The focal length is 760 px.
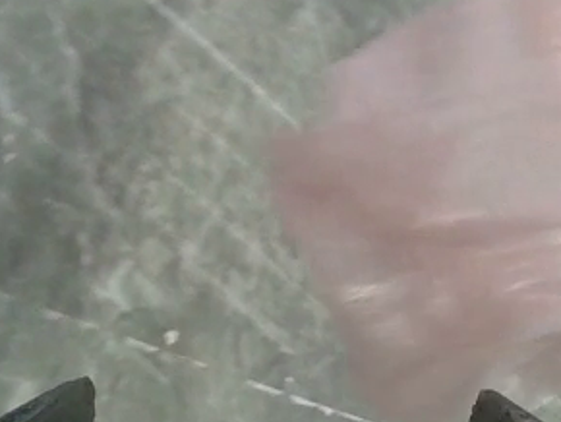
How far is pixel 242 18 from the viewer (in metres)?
0.457

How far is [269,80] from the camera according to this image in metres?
0.443

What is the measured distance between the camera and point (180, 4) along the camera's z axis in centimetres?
45.1

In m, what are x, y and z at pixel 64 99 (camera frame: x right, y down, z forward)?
(-0.112, -0.056, 0.409)

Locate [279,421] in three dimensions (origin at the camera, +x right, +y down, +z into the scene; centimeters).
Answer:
(-0.1, 10.2, 35.8)

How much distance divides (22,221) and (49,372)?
0.077 m

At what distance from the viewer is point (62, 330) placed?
35.5 cm

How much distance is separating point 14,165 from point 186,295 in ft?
0.351

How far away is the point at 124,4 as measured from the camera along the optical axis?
44.3cm

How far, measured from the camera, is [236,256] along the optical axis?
1.283 feet

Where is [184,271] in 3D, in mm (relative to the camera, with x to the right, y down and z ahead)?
(-48, 31, 381)

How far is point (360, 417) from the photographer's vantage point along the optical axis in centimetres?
36.7

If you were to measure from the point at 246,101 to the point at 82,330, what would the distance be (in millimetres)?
157

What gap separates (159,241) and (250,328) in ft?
0.208

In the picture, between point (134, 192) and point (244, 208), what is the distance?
0.057 metres

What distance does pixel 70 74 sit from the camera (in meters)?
0.416

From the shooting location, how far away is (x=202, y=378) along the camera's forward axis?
35.9cm
